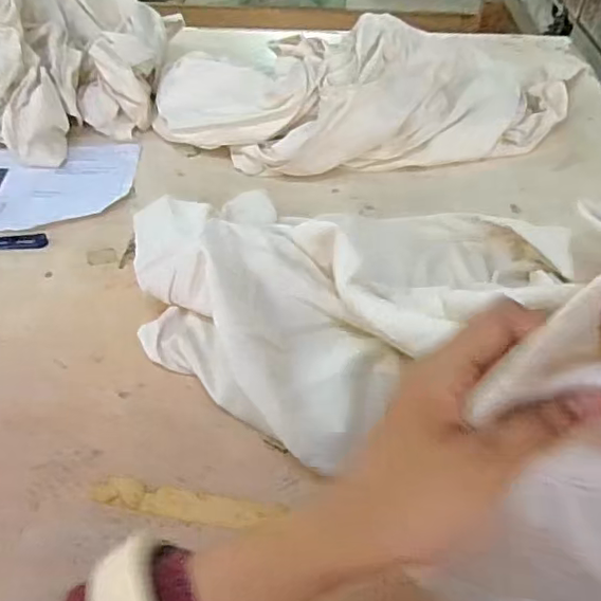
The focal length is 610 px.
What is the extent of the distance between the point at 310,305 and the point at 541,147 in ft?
1.591

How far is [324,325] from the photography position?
0.524 meters

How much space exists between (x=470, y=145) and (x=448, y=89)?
9.0 cm

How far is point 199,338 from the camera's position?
0.535m

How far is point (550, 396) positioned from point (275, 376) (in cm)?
25.1

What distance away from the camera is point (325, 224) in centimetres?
55.8

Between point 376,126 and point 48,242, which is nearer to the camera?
point 48,242

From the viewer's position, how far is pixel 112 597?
0.830 feet

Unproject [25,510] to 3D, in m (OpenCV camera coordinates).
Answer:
(-0.200, 0.153, 0.435)

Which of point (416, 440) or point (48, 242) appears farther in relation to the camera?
point (48, 242)

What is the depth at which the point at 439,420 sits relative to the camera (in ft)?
0.862

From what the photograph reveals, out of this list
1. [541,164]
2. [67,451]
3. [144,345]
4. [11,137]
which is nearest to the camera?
[67,451]

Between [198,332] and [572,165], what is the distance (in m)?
0.564

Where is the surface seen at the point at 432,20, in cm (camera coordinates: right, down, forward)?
(28.4, -61.6, 136.5)

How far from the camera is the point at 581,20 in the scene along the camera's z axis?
8.337 ft

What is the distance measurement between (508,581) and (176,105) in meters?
0.679

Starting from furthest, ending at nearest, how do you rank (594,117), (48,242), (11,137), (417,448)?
1. (594,117)
2. (11,137)
3. (48,242)
4. (417,448)

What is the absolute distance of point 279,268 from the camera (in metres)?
0.549

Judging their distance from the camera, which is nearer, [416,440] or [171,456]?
[416,440]

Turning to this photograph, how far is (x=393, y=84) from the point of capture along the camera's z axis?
2.466ft

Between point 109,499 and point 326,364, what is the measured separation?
192 millimetres

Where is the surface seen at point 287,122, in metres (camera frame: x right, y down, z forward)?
(-0.017, -0.215, 0.731)

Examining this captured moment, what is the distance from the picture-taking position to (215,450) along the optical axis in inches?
19.08
